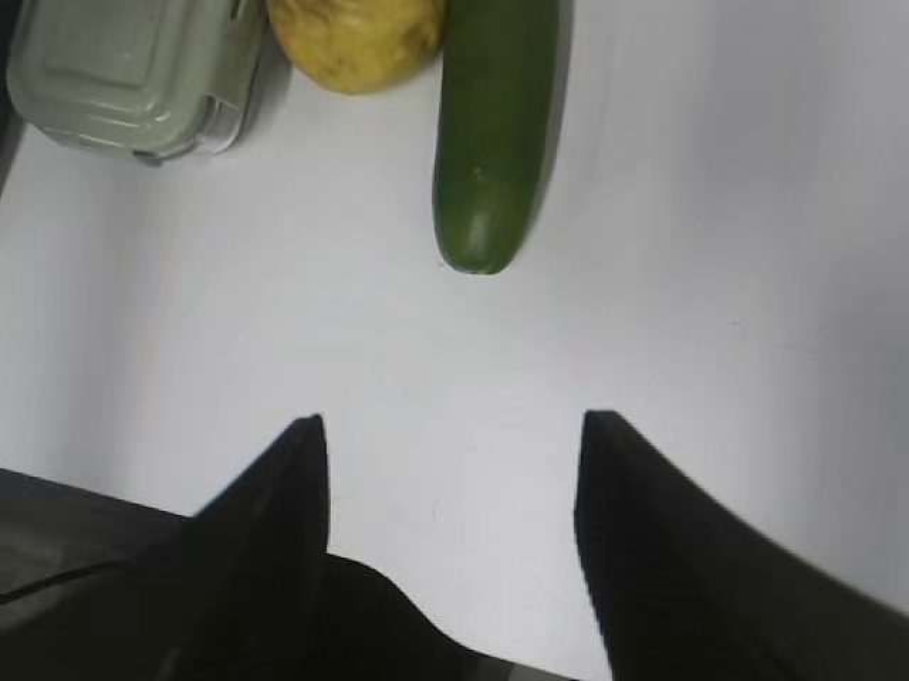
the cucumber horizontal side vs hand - right
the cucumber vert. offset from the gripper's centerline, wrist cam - 27 mm up
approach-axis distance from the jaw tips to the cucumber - 176 mm
